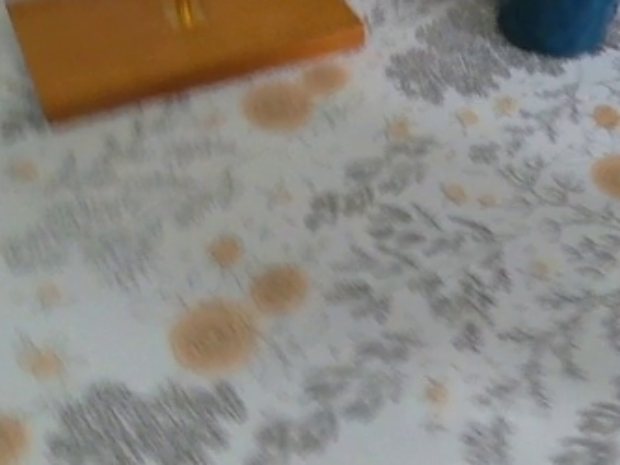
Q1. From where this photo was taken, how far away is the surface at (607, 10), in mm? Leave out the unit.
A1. 477

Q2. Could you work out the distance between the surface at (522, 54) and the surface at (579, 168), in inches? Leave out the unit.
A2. 4

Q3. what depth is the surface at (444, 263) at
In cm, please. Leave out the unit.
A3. 39

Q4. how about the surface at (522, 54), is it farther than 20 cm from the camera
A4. Yep.

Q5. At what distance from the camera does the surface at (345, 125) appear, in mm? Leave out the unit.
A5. 458

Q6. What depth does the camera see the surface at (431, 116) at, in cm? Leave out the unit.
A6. 46

